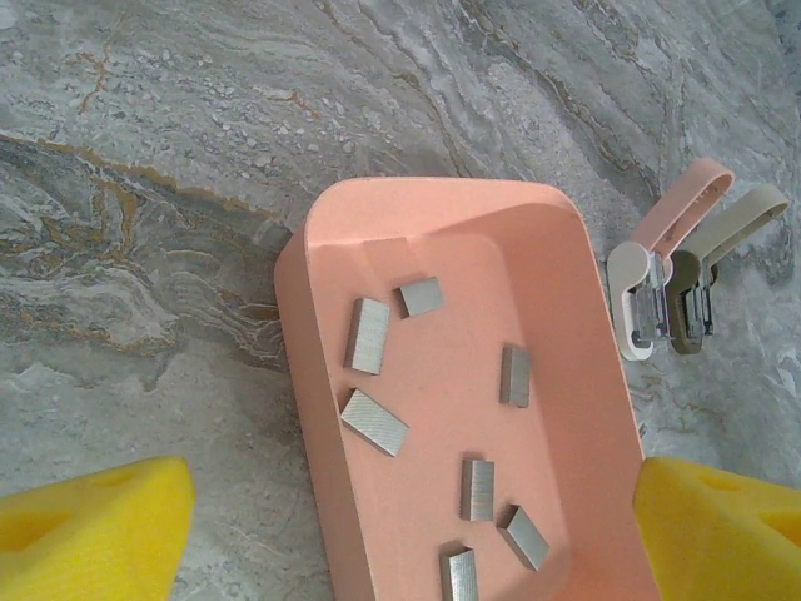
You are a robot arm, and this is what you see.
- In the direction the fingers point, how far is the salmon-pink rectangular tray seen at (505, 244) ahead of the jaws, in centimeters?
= 15.4
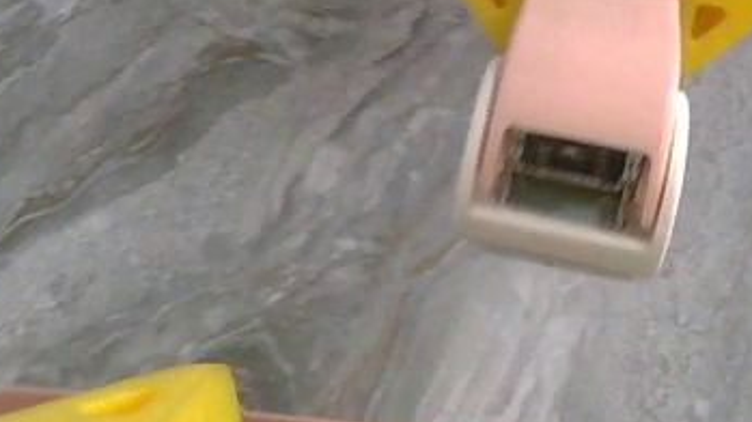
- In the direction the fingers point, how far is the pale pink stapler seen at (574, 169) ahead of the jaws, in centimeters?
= 2.2
